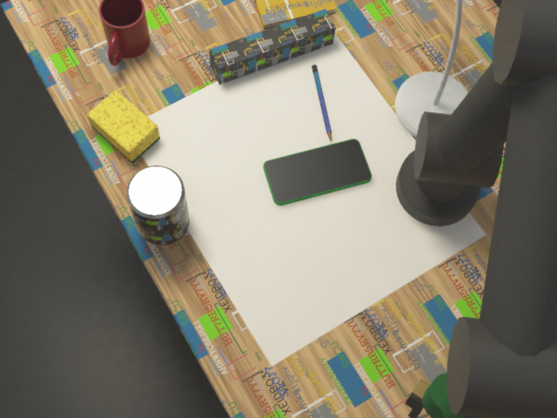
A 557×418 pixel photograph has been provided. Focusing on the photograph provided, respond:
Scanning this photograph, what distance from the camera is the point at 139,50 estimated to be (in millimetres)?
1228

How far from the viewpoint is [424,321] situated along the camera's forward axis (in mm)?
1103

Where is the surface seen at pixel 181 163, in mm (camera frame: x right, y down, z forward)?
(-140, -66, 1176)

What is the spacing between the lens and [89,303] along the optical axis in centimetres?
190.5

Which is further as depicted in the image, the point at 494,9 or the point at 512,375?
the point at 494,9

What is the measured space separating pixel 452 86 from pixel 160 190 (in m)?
0.48

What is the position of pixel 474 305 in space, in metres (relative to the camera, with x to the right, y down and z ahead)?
(0.268, 0.131, 1.115)

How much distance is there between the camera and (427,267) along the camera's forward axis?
113.2 cm

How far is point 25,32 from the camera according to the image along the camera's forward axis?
1.25 metres

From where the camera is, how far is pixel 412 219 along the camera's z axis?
1.16 meters

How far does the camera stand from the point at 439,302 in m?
1.11

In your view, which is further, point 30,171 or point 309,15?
point 30,171

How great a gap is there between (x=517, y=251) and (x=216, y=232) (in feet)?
1.75

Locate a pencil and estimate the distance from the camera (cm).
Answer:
(322, 102), 121.4 cm

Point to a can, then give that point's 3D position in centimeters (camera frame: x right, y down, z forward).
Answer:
(158, 205), at (-15.1, -0.5, 103.2)

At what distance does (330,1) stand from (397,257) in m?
0.42

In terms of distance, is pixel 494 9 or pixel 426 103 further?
pixel 494 9

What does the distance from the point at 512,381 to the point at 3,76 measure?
1.76 metres

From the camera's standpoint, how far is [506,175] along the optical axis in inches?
27.43
